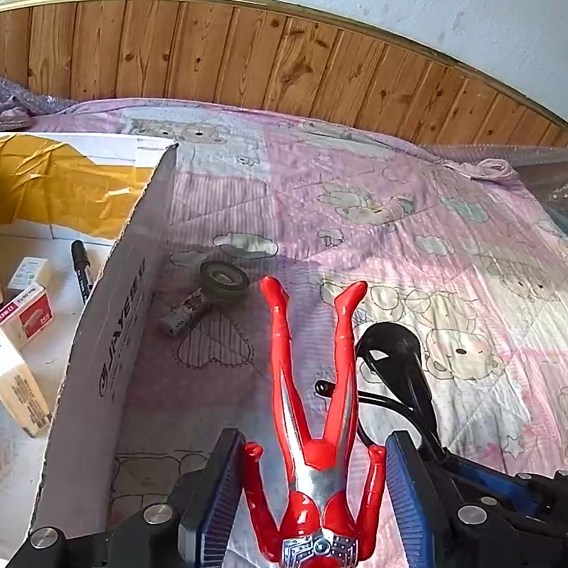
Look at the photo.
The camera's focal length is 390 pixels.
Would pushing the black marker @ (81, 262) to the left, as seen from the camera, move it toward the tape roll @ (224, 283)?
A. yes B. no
B.

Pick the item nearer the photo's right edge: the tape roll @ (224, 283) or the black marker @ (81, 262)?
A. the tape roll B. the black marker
A.

